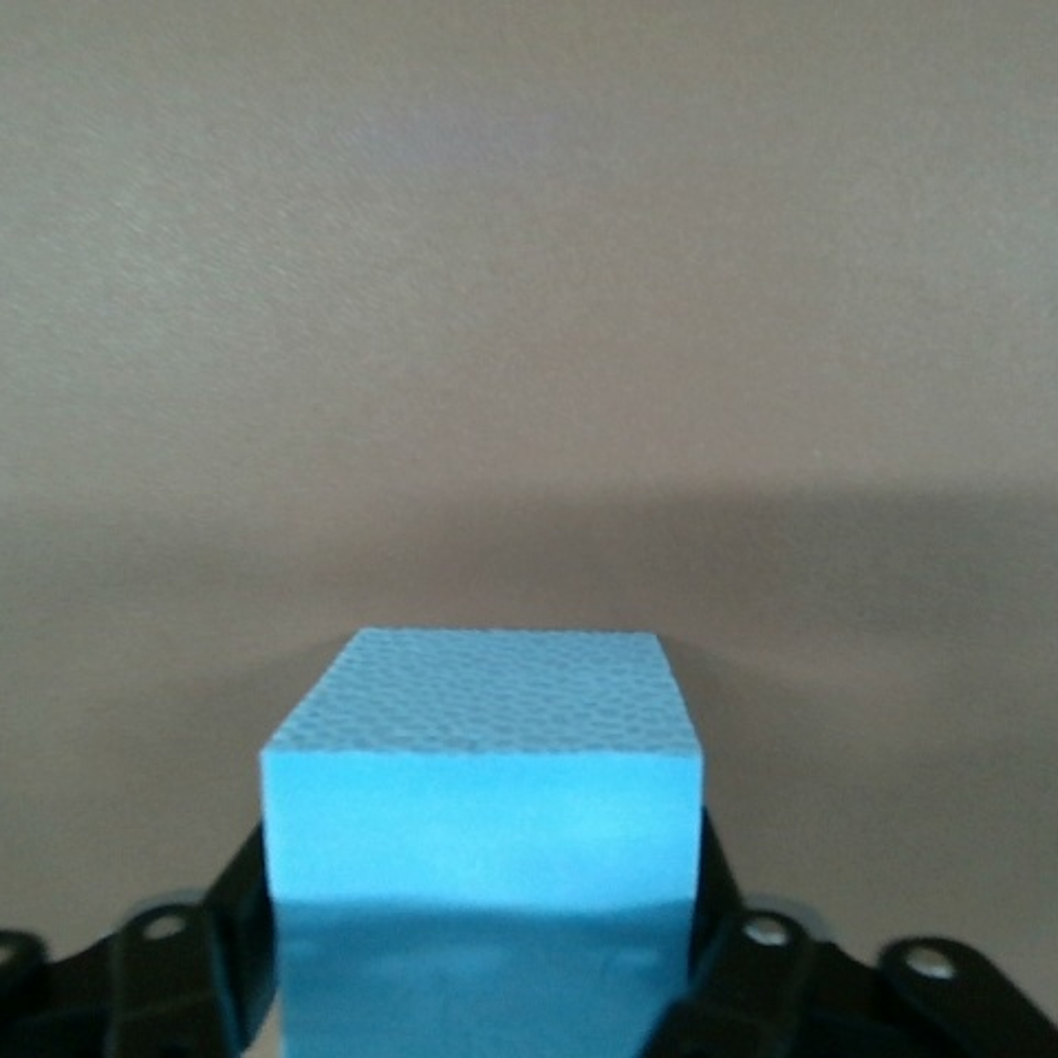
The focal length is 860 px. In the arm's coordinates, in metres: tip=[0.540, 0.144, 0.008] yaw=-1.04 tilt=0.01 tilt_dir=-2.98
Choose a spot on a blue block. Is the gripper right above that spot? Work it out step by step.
Blue block: pixel (483, 827)
Spot straight below the gripper: (495, 842)
Gap right in the image ≈ 0.001 m
Gap up in the image ≈ 0.025 m
Image right, in the arm's axes = (cos(yaw), sin(yaw)) = (cos(-1.04), sin(-1.04)) = (0.506, -0.862)
Image up, in the arm's axes = (-sin(yaw), cos(yaw)) = (0.862, 0.506)
Move = gap right · image right + gap up · image up = 0.001 · (0.506, -0.862) + 0.025 · (0.862, 0.506) = (0.022, 0.012) m
Goal = tip + move = (0.540, 0.144) + (0.022, 0.012) = (0.562, 0.156) m
Length of the move = √(0.022² + 0.012²) = 0.025 m
Lined up (within 0.02 m)? 0.025 ≥ 0.02, so no
